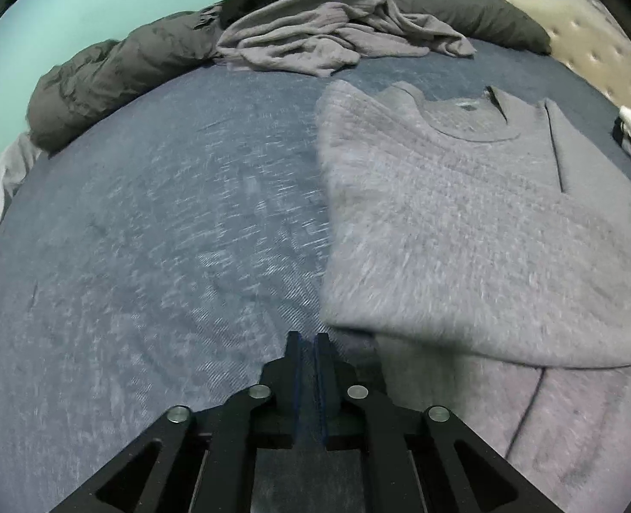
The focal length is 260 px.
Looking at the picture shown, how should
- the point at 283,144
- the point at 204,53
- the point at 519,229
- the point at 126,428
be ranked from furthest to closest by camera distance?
the point at 204,53 → the point at 283,144 → the point at 519,229 → the point at 126,428

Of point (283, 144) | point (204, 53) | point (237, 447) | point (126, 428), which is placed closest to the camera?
point (237, 447)

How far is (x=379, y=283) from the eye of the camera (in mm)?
136

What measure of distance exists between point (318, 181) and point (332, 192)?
46 mm

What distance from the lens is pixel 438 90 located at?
12.15 inches

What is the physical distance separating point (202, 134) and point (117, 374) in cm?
28.6

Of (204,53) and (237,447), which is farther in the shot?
(204,53)

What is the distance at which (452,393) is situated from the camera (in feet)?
0.351

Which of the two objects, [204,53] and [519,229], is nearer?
[519,229]

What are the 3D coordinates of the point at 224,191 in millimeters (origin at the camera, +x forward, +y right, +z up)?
(222, -82, 59)

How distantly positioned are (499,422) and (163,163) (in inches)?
15.61

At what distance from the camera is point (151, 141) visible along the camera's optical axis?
31.2cm

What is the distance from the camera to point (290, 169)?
22.6cm

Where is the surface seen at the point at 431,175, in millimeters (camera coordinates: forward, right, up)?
(188, 92, 64)

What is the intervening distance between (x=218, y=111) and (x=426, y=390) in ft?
1.300

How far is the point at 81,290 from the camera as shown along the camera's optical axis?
0.608 feet

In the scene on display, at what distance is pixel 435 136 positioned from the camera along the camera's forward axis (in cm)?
21.7

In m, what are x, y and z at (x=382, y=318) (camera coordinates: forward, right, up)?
(0.126, 0.033, -0.030)

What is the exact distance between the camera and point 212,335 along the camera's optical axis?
155 millimetres

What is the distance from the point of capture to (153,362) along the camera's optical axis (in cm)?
14.7

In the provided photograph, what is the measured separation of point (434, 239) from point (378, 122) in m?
0.119

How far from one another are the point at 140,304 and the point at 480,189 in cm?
28.7

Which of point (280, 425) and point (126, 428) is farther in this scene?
point (126, 428)
